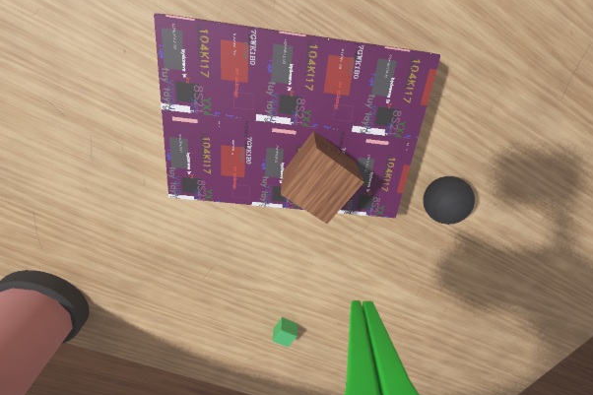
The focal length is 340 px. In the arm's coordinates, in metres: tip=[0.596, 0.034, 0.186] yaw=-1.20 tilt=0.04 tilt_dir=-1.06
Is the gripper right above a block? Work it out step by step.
Block: pixel (320, 178)
Where the gripper would land: (331, 178)
Error right in the image ≈ -0.008 m
Error up in the image ≈ 0.000 m
Image right, in the arm's axes = (cos(yaw), sin(yaw)) = (cos(-1.20), sin(-1.20)) = (0.362, -0.932)
Image up, in the arm's axes = (-sin(yaw), cos(yaw)) = (0.932, 0.362)
Move = error right × image right + error up × image up = -0.008 × (0.362, -0.932) + 0.000 × (0.932, 0.362) = (-0.003, 0.007) m
New position = tip + move = (0.596, 0.034) + (-0.003, 0.007) = (0.593, 0.041) m
Distance to move = √((-0.003)² + 0.007²) = 0.008 m
Lined up (within 0.02 m)? 0.008 < 0.02, so yes
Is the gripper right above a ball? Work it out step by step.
Ball: pixel (448, 200)
Where the gripper would land: (331, 178)
Error right in the image ≈ 0.101 m
Error up in the image ≈ -0.035 m
Image right, in the arm's axes = (cos(yaw), sin(yaw)) = (cos(-1.20), sin(-1.20)) = (0.362, -0.932)
Image up, in the arm's axes = (-sin(yaw), cos(yaw)) = (0.932, 0.362)
Move = error right × image right + error up × image up = 0.101 × (0.362, -0.932) + (-0.035) × (0.932, 0.362) = (0.004, -0.107) m
New position = tip + move = (0.596, 0.034) + (0.004, -0.107) = (0.600, -0.073) m
Distance to move = √(0.004² + (-0.107)²) = 0.107 m
Lined up (within 0.02 m)? 0.107 ≥ 0.02, so no
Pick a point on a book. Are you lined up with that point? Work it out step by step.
Book: pixel (276, 105)
Where the gripper would land: (331, 178)
Error right in the image ≈ -0.038 m
Error up in the image ≈ 0.040 m
Image right, in the arm's axes = (cos(yaw), sin(yaw)) = (cos(-1.20), sin(-1.20)) = (0.362, -0.932)
Image up, in the arm's axes = (-sin(yaw), cos(yaw)) = (0.932, 0.362)
Move = error right × image right + error up × image up = -0.038 × (0.362, -0.932) + 0.040 × (0.932, 0.362) = (0.024, 0.050) m
New position = tip + move = (0.596, 0.034) + (0.024, 0.050) = (0.620, 0.084) m
Distance to move = √(0.024² + 0.050²) = 0.055 m
Lined up (within 0.02 m)? 0.055 ≥ 0.02, so no
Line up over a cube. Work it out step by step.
Cube: pixel (285, 332)
Where the gripper would land: (331, 178)
Error right in the image ≈ -0.040 m
Error up in the image ≈ -0.204 m
Image right, in the arm's axes = (cos(yaw), sin(yaw)) = (cos(-1.20), sin(-1.20)) = (0.362, -0.932)
Image up, in the arm's axes = (-sin(yaw), cos(yaw)) = (0.932, 0.362)
Move = error right × image right + error up × image up = -0.040 × (0.362, -0.932) + (-0.204) × (0.932, 0.362) = (-0.205, -0.037) m
New position = tip + move = (0.596, 0.034) + (-0.205, -0.037) = (0.391, -0.003) m
Distance to move = √((-0.205)² + (-0.037)²) = 0.208 m
Lined up before the move (within 0.02 m)? 0.208 ≥ 0.02, so no
